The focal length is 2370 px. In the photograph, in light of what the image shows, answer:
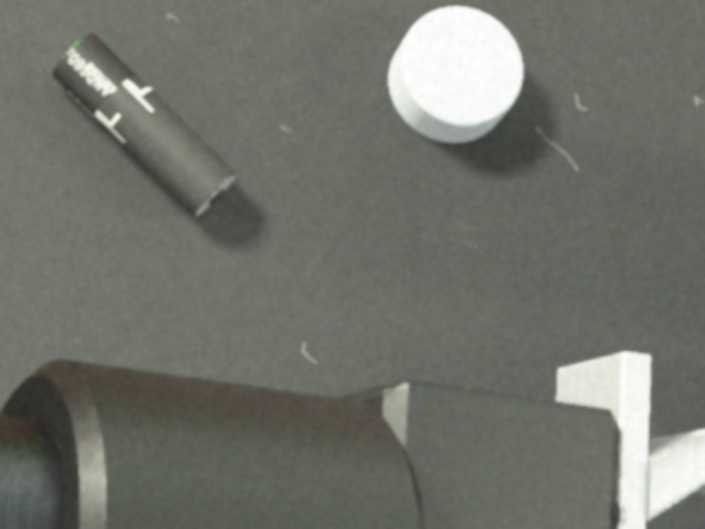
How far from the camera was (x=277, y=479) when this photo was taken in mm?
371

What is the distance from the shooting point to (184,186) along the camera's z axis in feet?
2.654

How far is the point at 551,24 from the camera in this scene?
87.5 centimetres

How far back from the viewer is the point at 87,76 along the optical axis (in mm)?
810

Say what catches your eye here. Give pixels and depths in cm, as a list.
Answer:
- cylinder (455, 74): 83.9 cm
- battery (142, 125): 80.9 cm

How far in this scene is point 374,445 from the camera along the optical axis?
1.264 ft

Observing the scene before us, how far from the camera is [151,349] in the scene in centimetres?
80.9

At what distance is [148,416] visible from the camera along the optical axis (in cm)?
36.8

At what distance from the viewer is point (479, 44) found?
84.4 cm
